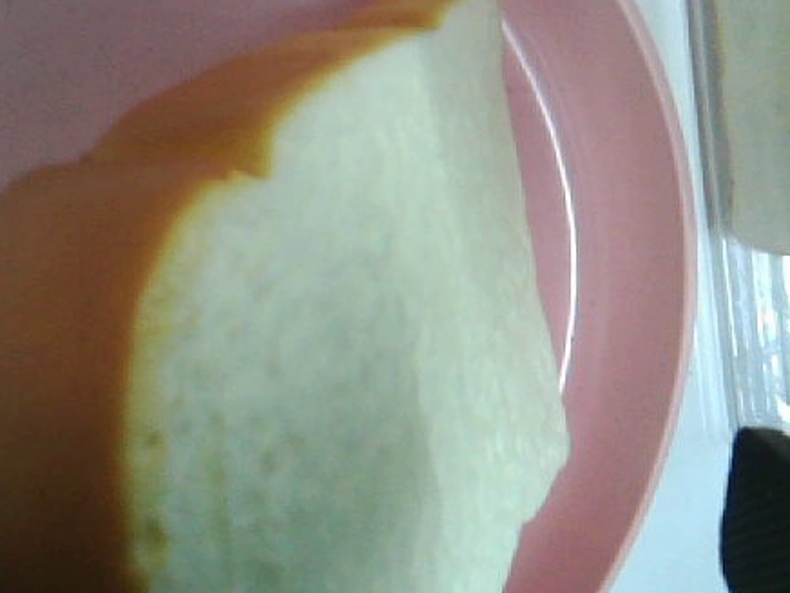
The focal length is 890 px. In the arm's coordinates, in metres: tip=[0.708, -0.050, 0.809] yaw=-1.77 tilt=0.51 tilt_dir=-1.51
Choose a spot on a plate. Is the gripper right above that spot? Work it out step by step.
Plate: at (22, 2)
Where the gripper would land: (249, 345)
Offset right in the image: about -0.038 m
Offset up in the image: about 0.065 m
Image right, in the arm's axes = (cos(yaw), sin(yaw)) = (cos(-1.77), sin(-1.77)) = (-0.198, -0.980)
Image up, in the arm's axes = (-sin(yaw), cos(yaw)) = (0.980, -0.198)
Move = offset right * image right + offset up * image up = -0.038 * (-0.198, -0.980) + 0.065 * (0.980, -0.198) = (0.071, 0.024) m
Target = tip + move = (0.708, -0.050) + (0.071, 0.024) = (0.779, -0.026) m
Length of the move = sqrt(0.071^2 + 0.024^2) = 0.075 m
Lined up (within 0.02 m)? 0.075 >= 0.02, so no
